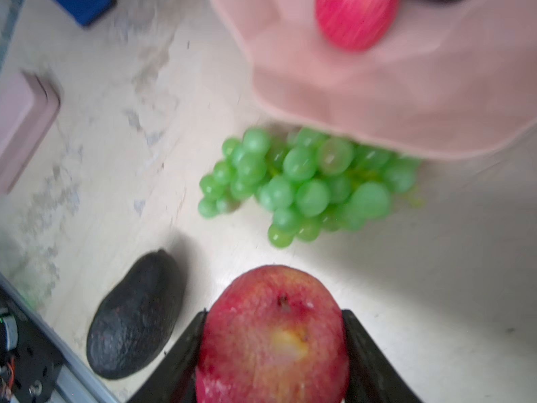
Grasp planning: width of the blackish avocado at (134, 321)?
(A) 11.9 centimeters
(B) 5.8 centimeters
(B)
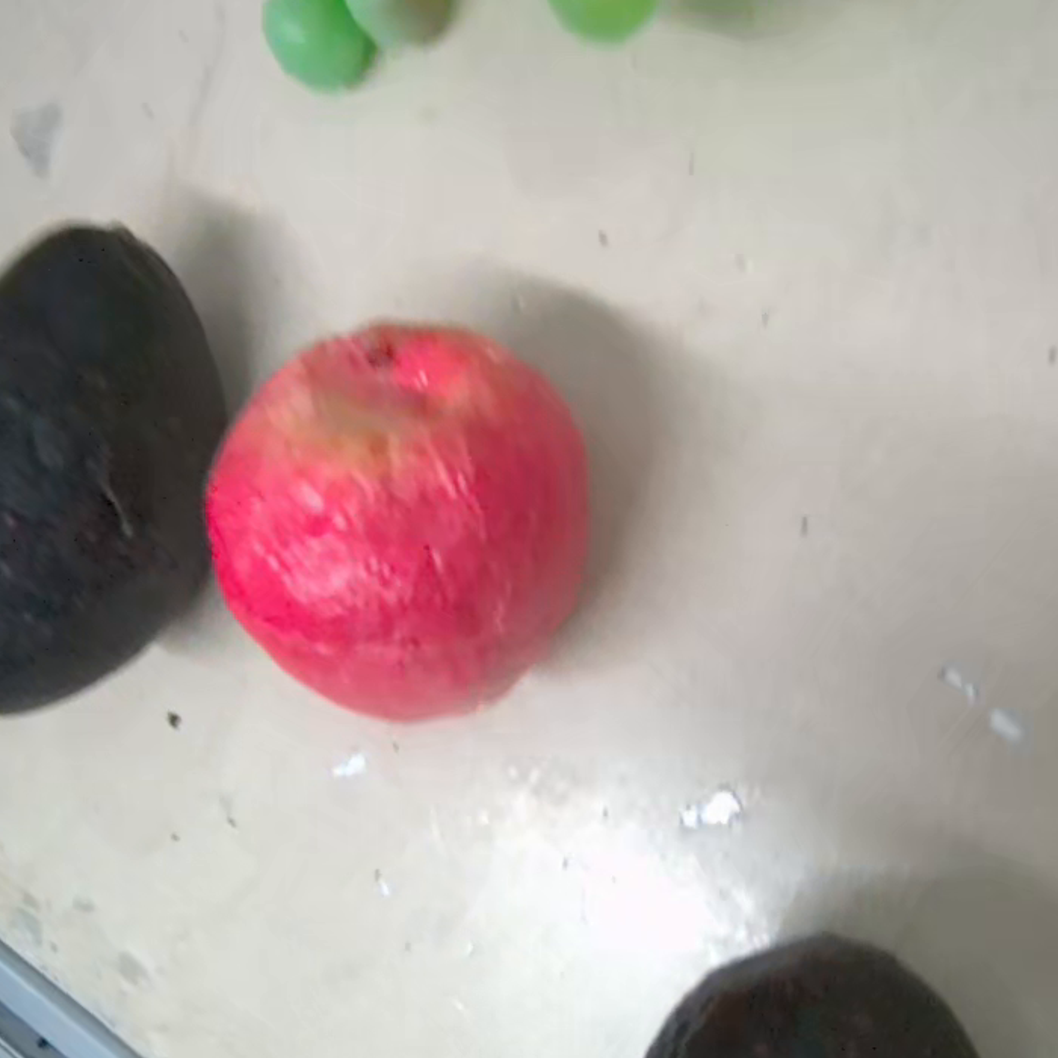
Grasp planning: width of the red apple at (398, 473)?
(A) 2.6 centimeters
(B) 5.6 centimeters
(B)
